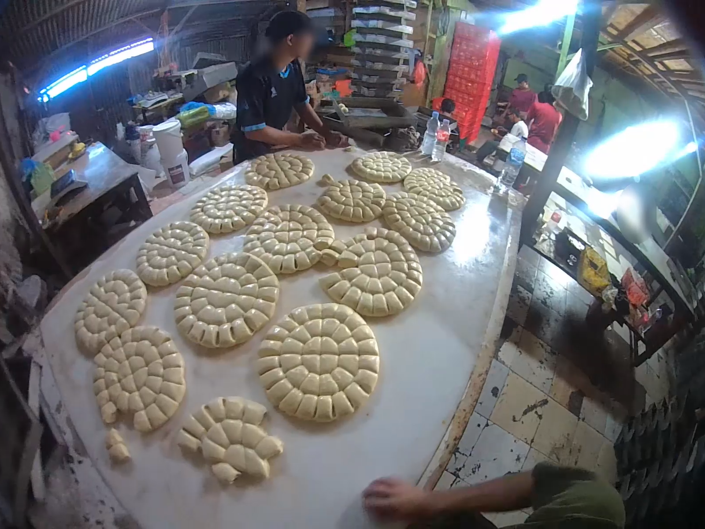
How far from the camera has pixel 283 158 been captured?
109.0cm

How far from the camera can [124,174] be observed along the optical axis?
1.23 meters

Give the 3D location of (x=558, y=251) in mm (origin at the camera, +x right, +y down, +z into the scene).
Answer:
(1742, -113, 1826)

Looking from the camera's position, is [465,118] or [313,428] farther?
[465,118]

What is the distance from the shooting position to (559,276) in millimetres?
2173

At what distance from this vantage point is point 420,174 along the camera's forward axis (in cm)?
113.2

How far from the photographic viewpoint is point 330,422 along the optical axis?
1.526 ft

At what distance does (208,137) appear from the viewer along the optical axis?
2.71m

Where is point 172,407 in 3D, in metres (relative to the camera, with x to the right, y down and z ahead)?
(-0.362, 0.294, 0.414)

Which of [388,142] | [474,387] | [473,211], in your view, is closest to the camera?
[474,387]

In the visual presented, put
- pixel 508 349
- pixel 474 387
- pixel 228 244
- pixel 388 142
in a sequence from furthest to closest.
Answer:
pixel 508 349
pixel 388 142
pixel 228 244
pixel 474 387

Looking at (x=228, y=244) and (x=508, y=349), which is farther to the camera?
(x=508, y=349)

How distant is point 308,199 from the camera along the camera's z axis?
3.094 feet

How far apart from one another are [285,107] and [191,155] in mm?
2171

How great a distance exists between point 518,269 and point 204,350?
2.46 metres

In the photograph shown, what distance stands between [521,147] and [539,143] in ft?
5.57

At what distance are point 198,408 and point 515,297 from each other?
2.18m

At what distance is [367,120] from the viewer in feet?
4.21

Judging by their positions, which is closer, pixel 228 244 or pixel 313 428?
pixel 313 428

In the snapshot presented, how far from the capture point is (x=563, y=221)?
7.884 ft

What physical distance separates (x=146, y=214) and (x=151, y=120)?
2.69 m

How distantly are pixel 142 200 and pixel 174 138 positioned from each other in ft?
4.09

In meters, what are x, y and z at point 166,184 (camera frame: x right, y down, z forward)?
(-1.968, -0.878, 2.353)
